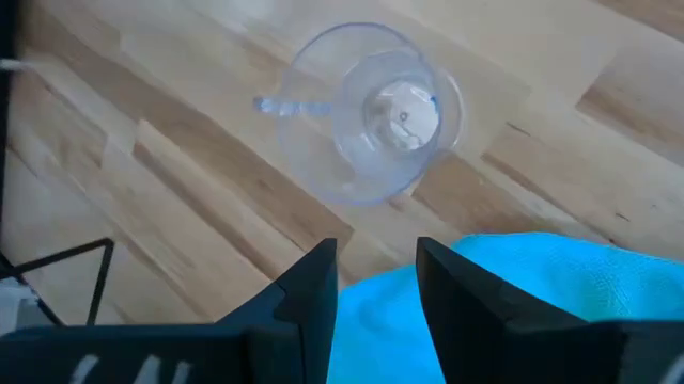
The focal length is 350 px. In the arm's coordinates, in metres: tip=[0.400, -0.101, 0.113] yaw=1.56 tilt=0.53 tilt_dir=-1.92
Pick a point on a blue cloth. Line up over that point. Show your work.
Blue cloth: at (604, 282)
Going straight down, the gripper lands at: (461, 191)
Offset right in the picture ~ 0.075 m
Offset up in the picture ~ -0.035 m
Picture right, in the arm's axes = (cos(yaw), sin(yaw)) = (cos(1.56), sin(1.56)) = (0.011, 1.000)
Picture up, in the arm's axes = (-sin(yaw), cos(yaw)) = (-1.000, 0.011)
Move = offset right * picture right + offset up * picture up = 0.075 * (0.011, 1.000) + (-0.035) * (-1.000, 0.011) = (0.036, 0.075) m
Target = tip + move = (0.400, -0.101) + (0.036, 0.075) = (0.436, -0.026) m
Length of the move = sqrt(0.036**2 + 0.075**2) = 0.083 m
Already lined up (within 0.02 m)? 0.083 >= 0.02, so no
